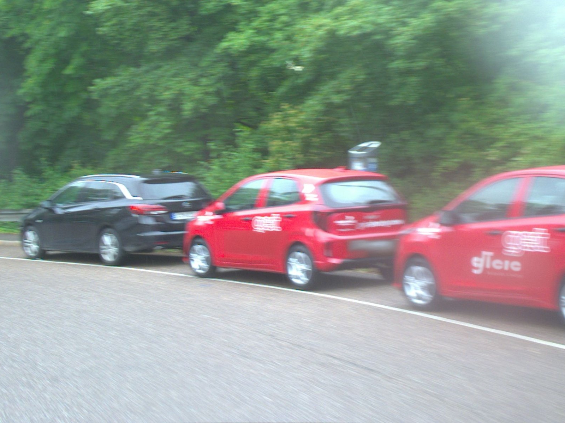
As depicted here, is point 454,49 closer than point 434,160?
No

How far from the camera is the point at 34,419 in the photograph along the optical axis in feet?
25.8

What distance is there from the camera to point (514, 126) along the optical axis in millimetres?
18449

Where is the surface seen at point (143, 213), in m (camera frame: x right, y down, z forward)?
(-2.17, 0.03, 18.84)

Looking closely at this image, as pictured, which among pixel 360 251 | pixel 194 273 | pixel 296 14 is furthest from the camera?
pixel 296 14

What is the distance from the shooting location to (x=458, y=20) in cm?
1843

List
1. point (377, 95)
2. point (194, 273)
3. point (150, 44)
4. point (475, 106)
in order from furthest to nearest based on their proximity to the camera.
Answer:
point (150, 44) → point (377, 95) → point (475, 106) → point (194, 273)

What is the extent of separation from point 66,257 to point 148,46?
6.49 m

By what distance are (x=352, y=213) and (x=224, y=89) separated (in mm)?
10200

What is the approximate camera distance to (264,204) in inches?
624

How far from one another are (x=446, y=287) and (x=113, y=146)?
20.9 metres

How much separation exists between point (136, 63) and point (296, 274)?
1479 cm

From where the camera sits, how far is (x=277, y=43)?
23.9 metres

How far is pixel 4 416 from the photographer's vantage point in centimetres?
802

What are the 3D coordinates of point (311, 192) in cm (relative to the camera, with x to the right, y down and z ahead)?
(37, -24, 1510)

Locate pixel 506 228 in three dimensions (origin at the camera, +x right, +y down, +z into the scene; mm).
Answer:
(2119, 162, 11474)

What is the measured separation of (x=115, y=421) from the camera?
25.3 ft

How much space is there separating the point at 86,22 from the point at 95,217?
9022mm

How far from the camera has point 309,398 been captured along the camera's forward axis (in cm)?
839

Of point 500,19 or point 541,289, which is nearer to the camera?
point 541,289

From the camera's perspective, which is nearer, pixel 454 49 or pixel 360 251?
pixel 360 251

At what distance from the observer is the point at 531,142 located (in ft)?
58.9

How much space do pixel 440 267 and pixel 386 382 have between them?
3680 millimetres
